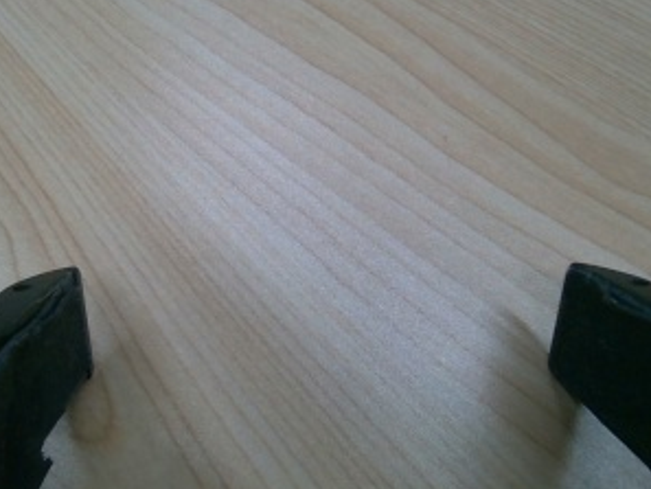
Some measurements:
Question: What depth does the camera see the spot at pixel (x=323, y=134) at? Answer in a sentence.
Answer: Along the camera's viewing axis, the spot at pixel (x=323, y=134) is 123 millimeters out.

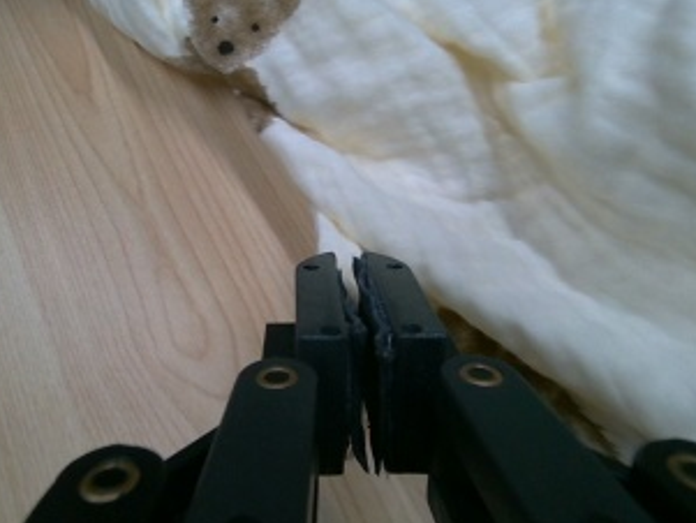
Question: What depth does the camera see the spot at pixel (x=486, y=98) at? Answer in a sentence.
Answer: Along the camera's viewing axis, the spot at pixel (x=486, y=98) is 160 millimeters out.

